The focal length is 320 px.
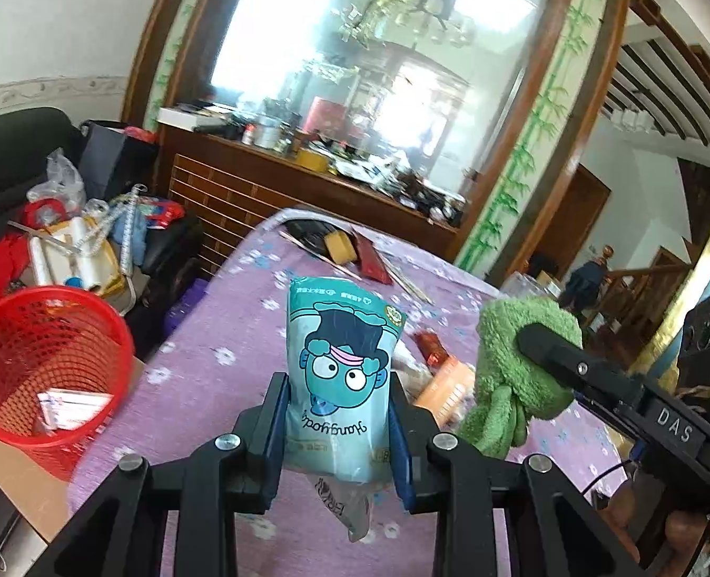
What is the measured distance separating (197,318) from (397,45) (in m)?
1.132

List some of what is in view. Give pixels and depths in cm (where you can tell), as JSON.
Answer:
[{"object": "red mesh plastic basket", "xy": [40, 361]}, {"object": "teal cartoon snack pouch", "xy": [340, 385], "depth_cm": 10.0}]

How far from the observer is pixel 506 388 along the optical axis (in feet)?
0.503

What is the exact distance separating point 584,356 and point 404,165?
1.102m

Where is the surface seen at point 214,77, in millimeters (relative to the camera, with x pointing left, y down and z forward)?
(578, -911, 1068)

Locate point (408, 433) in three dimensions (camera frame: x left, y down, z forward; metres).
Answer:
(-0.016, 0.042, 0.087)

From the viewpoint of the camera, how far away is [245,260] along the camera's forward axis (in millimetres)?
537

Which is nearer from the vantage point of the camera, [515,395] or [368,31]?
[515,395]

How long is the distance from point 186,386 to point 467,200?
3.471ft

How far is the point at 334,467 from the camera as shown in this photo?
0.091m

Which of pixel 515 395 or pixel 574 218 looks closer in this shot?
pixel 515 395

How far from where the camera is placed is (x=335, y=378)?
3.99 inches

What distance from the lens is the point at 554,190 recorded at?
3.187 ft

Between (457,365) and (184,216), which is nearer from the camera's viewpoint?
(457,365)

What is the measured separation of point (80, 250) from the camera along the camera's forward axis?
62.7 cm

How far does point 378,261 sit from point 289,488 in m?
0.532

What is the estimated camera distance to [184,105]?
0.985m

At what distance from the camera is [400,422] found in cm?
9.3
